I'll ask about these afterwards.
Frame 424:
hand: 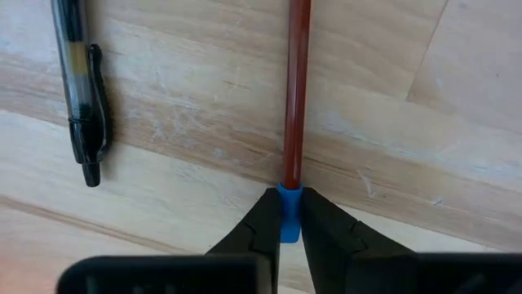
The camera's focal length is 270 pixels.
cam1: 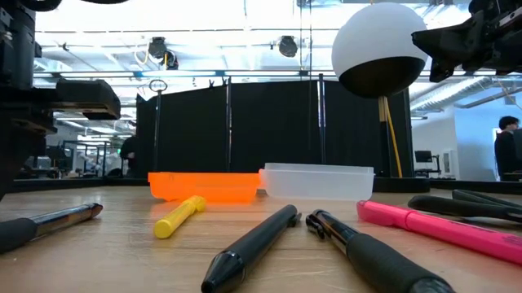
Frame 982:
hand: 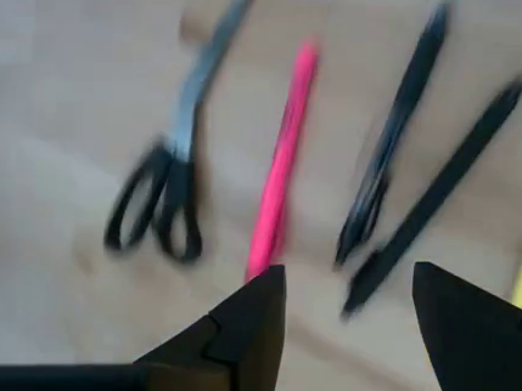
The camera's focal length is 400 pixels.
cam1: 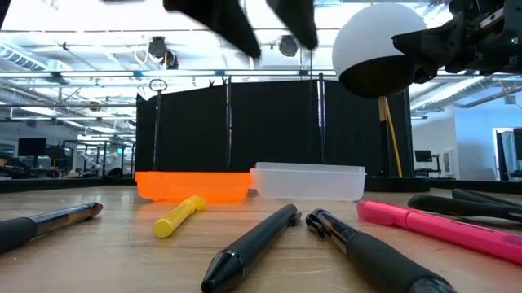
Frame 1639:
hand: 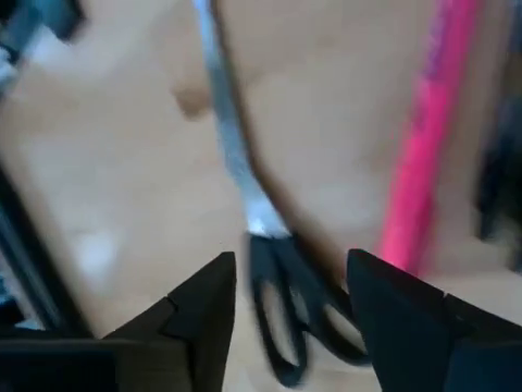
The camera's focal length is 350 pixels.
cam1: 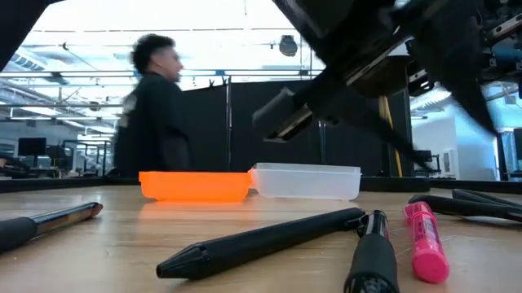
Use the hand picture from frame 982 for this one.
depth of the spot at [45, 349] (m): 0.313
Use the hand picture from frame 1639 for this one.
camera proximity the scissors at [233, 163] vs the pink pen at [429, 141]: pink pen
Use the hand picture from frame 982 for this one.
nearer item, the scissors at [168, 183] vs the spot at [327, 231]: spot at [327, 231]
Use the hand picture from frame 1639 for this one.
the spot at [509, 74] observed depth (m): 0.086
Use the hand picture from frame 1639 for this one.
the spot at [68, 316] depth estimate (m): 0.327
